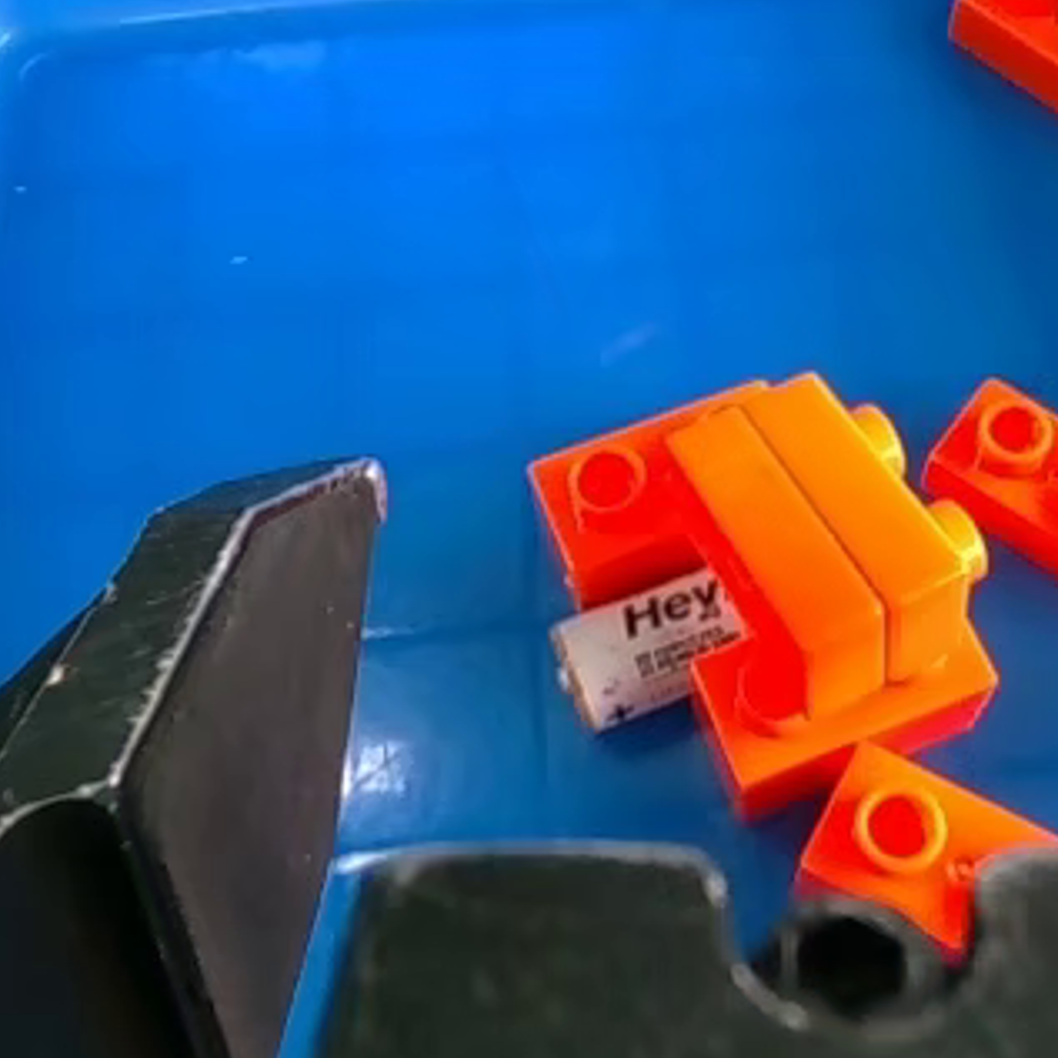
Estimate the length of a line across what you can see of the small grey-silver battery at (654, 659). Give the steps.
Physical size ≈ 1.4 cm
Endpoints: (631, 596), (671, 705)
Size in the image = √((671 - 631)² + (705 - 596)²) = 116 px
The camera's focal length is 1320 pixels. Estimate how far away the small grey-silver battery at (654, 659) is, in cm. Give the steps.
Depth = focal length · physical size / size in the image = 1320 · 1.4 / 116 = 15.9 cm
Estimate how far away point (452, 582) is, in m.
0.173
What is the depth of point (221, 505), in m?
0.078
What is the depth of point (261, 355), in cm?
19.0
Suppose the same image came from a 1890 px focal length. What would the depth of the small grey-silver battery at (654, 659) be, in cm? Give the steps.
Depth = focal length · physical size / size in the image = 1890 · 1.4 / 116 = 22.8 cm
